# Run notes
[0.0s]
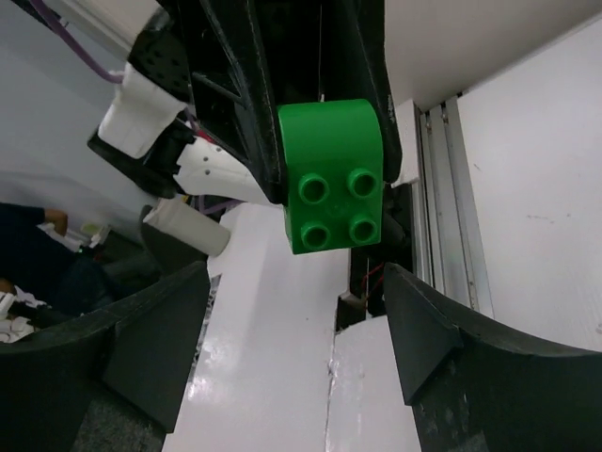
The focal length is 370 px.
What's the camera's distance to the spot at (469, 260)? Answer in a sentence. The distance between the lens and the spot at (469, 260) is 435 mm.
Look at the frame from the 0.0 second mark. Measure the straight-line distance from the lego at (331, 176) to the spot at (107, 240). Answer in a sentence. The real-world distance between the lego at (331, 176) and the spot at (107, 240) is approximately 2920 mm.
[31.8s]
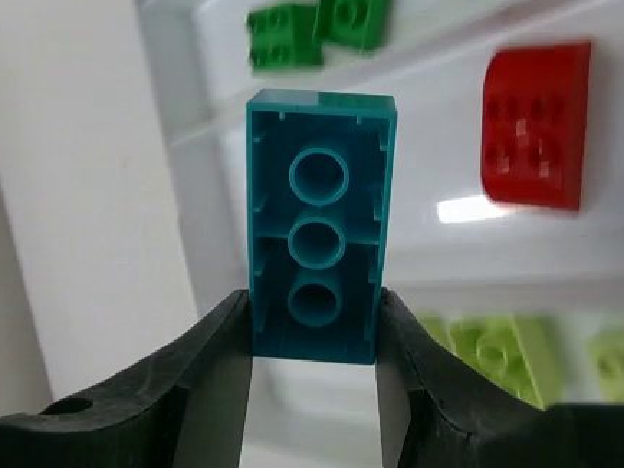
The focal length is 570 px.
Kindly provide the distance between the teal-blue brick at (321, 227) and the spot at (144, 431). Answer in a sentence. Taking depth into account, the teal-blue brick at (321, 227) and the spot at (144, 431) are 74 mm apart.
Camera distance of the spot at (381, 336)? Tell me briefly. The spot at (381, 336) sits 124 mm from the camera.
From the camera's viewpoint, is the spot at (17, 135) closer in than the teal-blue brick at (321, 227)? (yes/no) no
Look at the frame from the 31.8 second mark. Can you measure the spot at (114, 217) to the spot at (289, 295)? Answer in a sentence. The actual distance between the spot at (114, 217) and the spot at (289, 295) is close to 395 mm.
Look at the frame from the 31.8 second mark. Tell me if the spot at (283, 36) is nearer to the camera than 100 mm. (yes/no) no
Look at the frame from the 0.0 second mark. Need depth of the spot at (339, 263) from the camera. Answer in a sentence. Seen from the camera, the spot at (339, 263) lies at a depth of 584 mm.
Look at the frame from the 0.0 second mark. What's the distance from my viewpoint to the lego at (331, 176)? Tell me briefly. The depth of the lego at (331, 176) is 114 mm.
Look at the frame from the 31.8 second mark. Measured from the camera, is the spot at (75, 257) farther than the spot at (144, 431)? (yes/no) yes
